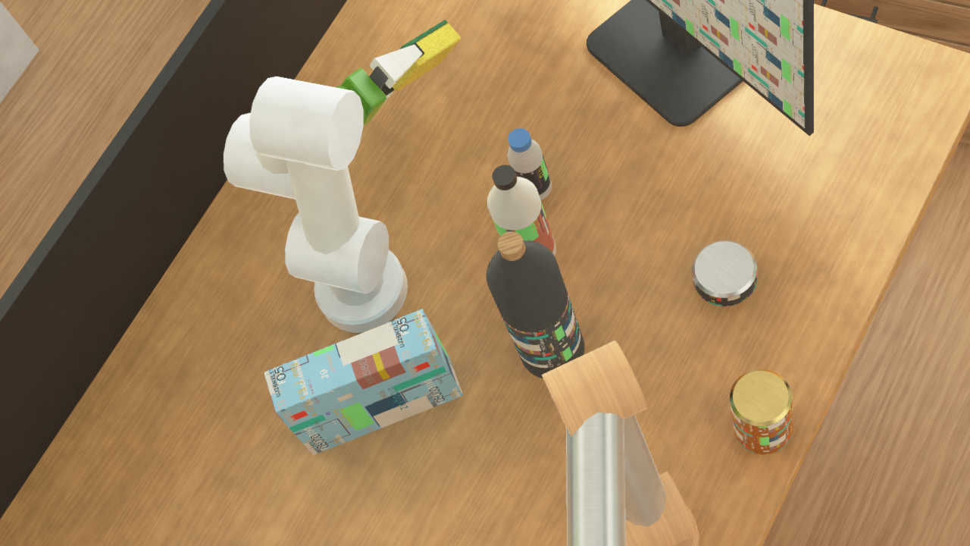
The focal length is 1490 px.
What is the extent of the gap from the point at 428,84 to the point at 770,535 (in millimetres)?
1026

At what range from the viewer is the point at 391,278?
6.709ft

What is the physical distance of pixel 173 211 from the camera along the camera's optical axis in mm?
2123

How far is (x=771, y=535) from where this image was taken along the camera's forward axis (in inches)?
102.96

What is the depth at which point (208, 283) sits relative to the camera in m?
2.141

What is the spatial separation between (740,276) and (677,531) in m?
0.382

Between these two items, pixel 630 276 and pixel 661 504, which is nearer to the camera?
pixel 661 504

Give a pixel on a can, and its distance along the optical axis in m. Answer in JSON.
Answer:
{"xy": [724, 273], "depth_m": 1.950}

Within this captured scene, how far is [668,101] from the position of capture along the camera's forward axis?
2112 millimetres

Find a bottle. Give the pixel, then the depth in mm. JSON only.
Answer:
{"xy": [518, 208], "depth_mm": 1905}

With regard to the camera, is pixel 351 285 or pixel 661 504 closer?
pixel 661 504

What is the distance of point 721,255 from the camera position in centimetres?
196.2

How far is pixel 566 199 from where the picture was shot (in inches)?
82.14

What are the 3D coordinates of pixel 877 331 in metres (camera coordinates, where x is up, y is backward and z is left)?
(-0.108, -2.742, -0.724)

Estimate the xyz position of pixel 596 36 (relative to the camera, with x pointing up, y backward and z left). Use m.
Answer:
(0.348, -2.186, -0.164)

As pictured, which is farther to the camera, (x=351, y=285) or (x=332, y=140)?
(x=351, y=285)

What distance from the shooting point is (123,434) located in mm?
2060

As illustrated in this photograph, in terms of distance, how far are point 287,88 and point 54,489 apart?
2.236 feet

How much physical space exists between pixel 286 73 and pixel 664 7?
0.584m
